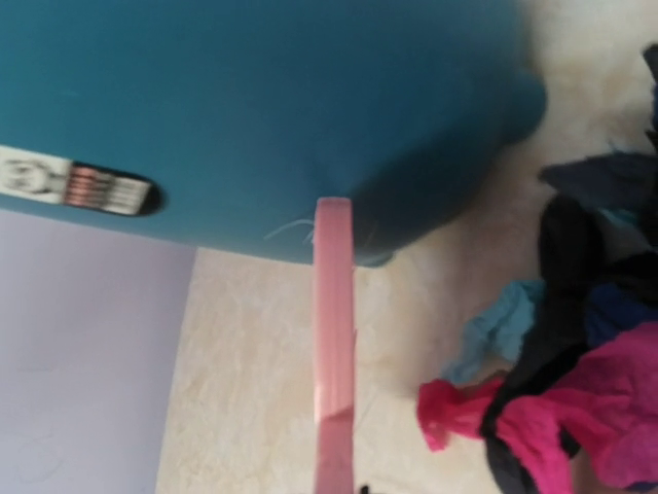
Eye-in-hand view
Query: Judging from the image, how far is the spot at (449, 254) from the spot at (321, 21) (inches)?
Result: 5.6 inches.
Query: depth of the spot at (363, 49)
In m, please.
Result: 0.170 meters.
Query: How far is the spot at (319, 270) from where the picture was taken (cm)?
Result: 12.8 centimeters.
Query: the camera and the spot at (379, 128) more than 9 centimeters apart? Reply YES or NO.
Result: YES.
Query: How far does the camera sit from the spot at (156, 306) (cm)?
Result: 66.3 centimeters.
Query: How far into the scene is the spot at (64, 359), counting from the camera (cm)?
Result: 59.5 centimeters.
